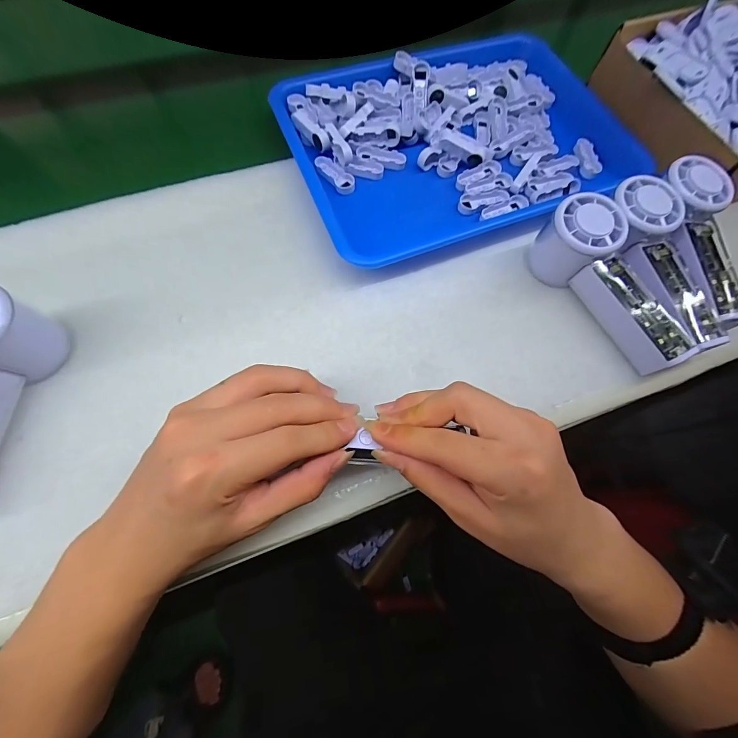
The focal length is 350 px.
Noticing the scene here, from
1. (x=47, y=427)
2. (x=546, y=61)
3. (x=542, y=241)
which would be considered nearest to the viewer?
(x=47, y=427)

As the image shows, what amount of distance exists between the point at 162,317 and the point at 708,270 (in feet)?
1.510

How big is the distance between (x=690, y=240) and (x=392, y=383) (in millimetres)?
288

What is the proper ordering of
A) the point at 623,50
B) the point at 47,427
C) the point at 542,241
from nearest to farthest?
the point at 47,427 → the point at 542,241 → the point at 623,50

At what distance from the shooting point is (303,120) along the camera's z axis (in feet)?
1.153

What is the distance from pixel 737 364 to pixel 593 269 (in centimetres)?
27.0

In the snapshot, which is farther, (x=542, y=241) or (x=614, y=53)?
(x=614, y=53)

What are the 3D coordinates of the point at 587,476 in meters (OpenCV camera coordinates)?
(0.325, 0.160, 0.522)

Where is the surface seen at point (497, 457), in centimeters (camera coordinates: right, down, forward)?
(6.5, 4.5, 17.8)

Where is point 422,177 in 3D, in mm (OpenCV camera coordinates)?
(55, -198, 363)

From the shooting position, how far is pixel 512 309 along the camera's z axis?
31.4 cm

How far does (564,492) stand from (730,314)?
0.782 feet

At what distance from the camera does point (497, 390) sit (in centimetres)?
29.1

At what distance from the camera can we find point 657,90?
1.141ft

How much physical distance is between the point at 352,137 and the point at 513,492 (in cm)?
36.2

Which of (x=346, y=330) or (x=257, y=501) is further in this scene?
(x=346, y=330)

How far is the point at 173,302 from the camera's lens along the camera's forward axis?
0.304 metres

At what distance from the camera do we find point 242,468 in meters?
0.168

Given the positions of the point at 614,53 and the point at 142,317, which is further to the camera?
the point at 614,53

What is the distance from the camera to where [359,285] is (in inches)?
12.38

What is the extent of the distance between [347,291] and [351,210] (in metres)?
0.095

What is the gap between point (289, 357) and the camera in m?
0.289

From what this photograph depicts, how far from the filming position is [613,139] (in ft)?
1.257
